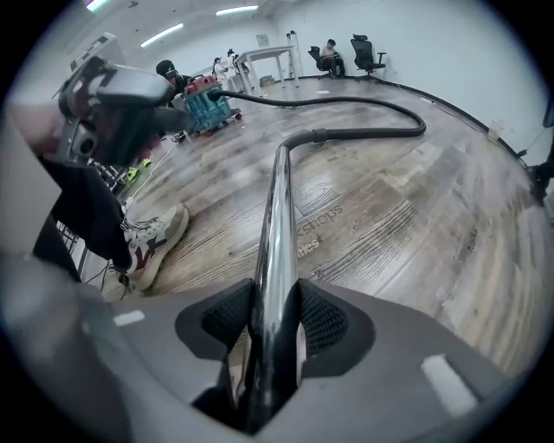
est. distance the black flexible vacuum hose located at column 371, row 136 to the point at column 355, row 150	13.8 cm
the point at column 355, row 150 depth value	37.3 cm
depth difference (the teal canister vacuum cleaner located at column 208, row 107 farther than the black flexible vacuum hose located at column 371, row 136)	32.0 cm
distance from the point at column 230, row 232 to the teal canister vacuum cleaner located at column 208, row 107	99.7 cm
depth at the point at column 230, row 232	30.5 cm
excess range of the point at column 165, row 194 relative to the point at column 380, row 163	18.8 cm
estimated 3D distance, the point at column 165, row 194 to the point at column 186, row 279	47.3 cm
